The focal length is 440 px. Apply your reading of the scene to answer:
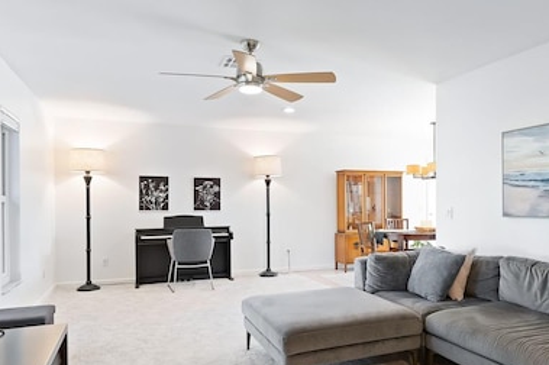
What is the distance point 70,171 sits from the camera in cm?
642

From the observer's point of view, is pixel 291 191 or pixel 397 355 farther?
pixel 291 191

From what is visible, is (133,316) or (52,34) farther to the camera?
(133,316)

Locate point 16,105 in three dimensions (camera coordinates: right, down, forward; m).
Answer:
(-2.35, -0.70, 4.30)

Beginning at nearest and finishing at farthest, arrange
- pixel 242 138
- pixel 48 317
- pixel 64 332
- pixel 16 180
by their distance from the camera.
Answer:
pixel 64 332, pixel 48 317, pixel 16 180, pixel 242 138

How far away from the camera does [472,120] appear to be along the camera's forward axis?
3.90 m

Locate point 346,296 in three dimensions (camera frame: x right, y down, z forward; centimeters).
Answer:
(55, 86, 322)

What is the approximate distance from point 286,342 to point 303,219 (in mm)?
4878

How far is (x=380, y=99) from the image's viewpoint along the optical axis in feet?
16.7

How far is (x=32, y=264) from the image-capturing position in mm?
4823

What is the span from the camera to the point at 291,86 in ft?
15.2

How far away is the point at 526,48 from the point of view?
332cm

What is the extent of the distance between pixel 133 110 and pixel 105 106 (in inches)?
14.1

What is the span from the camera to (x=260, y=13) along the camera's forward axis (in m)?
2.84

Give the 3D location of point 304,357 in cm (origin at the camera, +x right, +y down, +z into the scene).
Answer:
(19, 106, 259)

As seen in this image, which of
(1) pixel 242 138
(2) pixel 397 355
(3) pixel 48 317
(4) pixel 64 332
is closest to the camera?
(4) pixel 64 332

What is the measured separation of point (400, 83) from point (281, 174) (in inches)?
125

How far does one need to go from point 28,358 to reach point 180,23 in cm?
221

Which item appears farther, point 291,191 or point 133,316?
point 291,191

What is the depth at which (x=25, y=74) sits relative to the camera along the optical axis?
432cm

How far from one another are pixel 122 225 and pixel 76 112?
5.57ft

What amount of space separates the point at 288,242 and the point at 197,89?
341cm

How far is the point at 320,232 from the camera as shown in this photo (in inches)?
294
